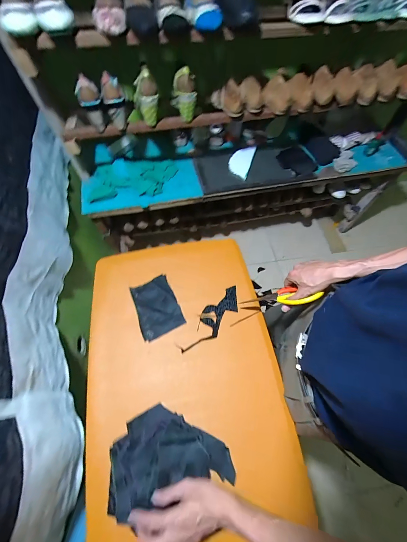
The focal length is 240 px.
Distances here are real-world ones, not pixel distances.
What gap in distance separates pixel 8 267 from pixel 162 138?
0.905 meters

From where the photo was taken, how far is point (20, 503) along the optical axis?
42.1 centimetres

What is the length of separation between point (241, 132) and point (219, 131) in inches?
5.52

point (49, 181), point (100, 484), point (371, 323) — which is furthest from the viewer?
point (49, 181)

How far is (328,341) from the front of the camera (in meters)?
0.401

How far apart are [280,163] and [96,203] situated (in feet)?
2.815

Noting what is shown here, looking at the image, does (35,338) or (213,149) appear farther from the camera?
(213,149)

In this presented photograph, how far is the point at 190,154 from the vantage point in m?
1.191

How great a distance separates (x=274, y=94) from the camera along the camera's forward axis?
3.024 feet

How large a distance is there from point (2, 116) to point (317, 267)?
0.927 m

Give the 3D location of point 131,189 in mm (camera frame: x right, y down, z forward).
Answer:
(-316, -360, 1046)

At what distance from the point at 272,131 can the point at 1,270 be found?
1.298m

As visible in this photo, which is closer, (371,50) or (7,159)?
(7,159)

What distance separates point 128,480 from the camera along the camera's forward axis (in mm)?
498

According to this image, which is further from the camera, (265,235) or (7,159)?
(265,235)

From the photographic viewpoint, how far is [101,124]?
81.0 centimetres

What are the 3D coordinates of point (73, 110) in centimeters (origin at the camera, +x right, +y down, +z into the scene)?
(-48.4, -59.8, 88.4)

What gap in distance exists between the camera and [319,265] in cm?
52.8

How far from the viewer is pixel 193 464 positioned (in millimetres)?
527

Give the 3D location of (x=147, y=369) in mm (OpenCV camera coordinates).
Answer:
(-147, 257, 620)

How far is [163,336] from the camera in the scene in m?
0.663

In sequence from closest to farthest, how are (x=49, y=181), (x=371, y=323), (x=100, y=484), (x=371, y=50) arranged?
(x=371, y=323)
(x=100, y=484)
(x=49, y=181)
(x=371, y=50)

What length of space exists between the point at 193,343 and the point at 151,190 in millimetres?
709
